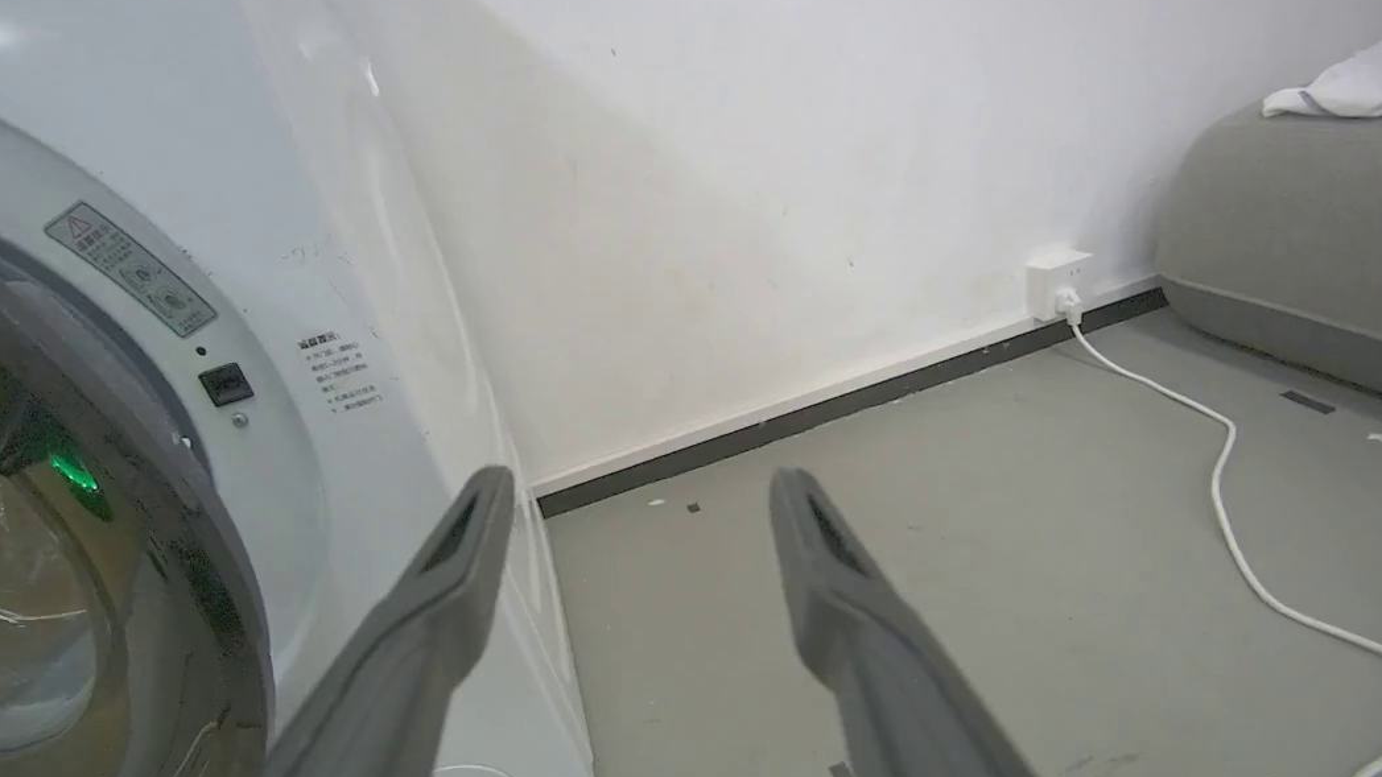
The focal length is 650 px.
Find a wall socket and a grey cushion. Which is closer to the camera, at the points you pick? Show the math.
Wall socket: at (1057, 282), depth ≈ 102.0 cm
Grey cushion: at (1304, 272), depth ≈ 78.8 cm
Depths: 78.8 < 102.0
Closer to the camera: grey cushion
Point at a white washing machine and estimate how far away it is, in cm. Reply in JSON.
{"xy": [354, 311], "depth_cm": 35.2}
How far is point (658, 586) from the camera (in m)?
0.860
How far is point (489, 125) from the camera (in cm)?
78.4
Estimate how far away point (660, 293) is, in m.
0.924
